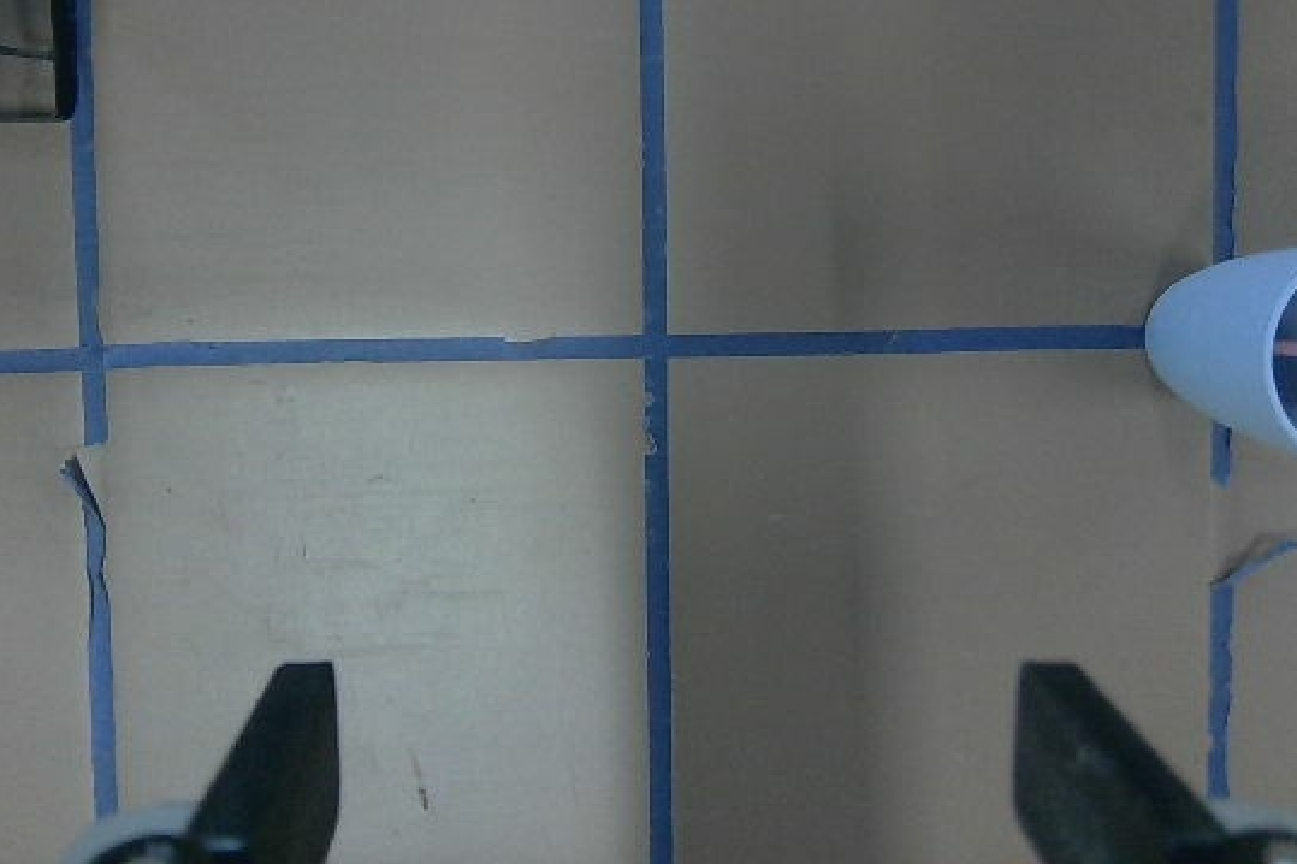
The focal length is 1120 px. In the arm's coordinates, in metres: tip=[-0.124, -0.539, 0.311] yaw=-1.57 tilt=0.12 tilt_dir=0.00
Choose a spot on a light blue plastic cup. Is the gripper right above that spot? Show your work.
Light blue plastic cup: at (1218, 323)
Going straight down, the gripper lands at: (618, 433)
Offset right in the image ≈ 0.217 m
Offset up in the image ≈ 0.045 m
Image right, in the arm's axes = (cos(yaw), sin(yaw)) = (cos(-1.57), sin(-1.57)) = (0.001, -1.000)
Image up, in the arm's axes = (-sin(yaw), cos(yaw)) = (1.000, 0.001)
Move = offset right × image right + offset up × image up = 0.217 × (0.001, -1.000) + 0.045 × (1.000, 0.001) = (0.045, -0.217) m
Goal = tip + move = (-0.124, -0.539) + (0.045, -0.217) = (-0.079, -0.756) m
Length of the move = √(0.045² + (-0.217)²) = 0.222 m
Lined up (within 0.02 m)? 0.222 ≥ 0.02, so no
